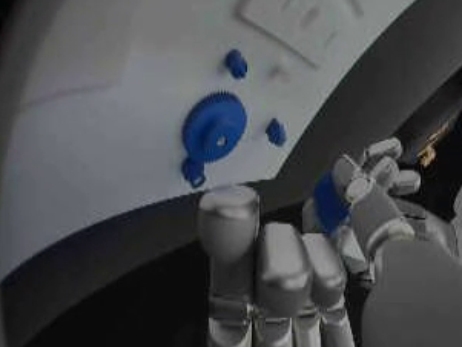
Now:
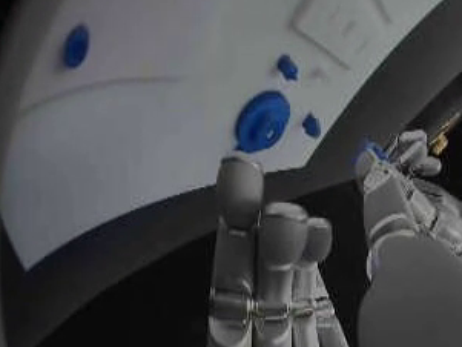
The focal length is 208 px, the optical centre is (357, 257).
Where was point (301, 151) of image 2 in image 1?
[268, 160]
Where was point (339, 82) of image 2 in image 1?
[306, 82]
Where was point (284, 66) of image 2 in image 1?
[233, 63]
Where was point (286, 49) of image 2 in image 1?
[234, 43]
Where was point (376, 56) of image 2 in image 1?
[348, 52]
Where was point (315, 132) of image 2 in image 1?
[280, 140]
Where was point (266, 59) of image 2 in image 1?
[209, 54]
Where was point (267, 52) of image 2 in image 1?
[210, 46]
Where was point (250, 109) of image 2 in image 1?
[197, 114]
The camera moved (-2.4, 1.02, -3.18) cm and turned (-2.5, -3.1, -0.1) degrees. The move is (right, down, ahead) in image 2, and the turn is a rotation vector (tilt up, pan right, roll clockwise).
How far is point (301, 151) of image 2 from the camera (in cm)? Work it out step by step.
Same point in image 1: (268, 160)
Lens distortion: too large to triangulate
Depth ≈ 30.6 cm
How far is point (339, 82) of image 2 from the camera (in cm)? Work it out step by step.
Same point in image 1: (306, 82)
Lens distortion: too large to triangulate
Depth ≈ 22.6 cm
